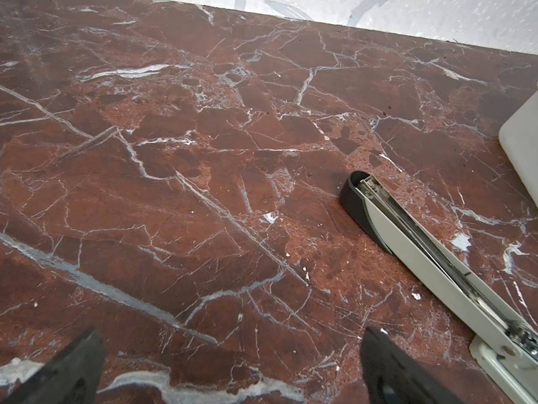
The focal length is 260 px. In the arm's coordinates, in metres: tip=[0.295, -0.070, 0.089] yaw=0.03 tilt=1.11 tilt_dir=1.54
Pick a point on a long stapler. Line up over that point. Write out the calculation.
Long stapler: at (502, 336)
Where the gripper would land: (210, 368)
Error right in the image ≈ 0.184 m
Error up in the image ≈ 0.015 m
Image right, in the arm's axes = (cos(yaw), sin(yaw)) = (cos(0.03), sin(0.03)) = (1.000, 0.030)
Image up, in the arm's axes = (-sin(yaw), cos(yaw)) = (-0.030, 1.000)
Move = error right · image right + error up · image up = 0.184 · (1.000, 0.030) + 0.015 · (-0.030, 1.000) = (0.184, 0.021) m
Goal = tip + move = (0.295, -0.070) + (0.184, 0.021) = (0.479, -0.049) m
Length of the move = √(0.184² + 0.021²) = 0.185 m
Lined up already (within 0.02 m)? 0.185 ≥ 0.02, so no
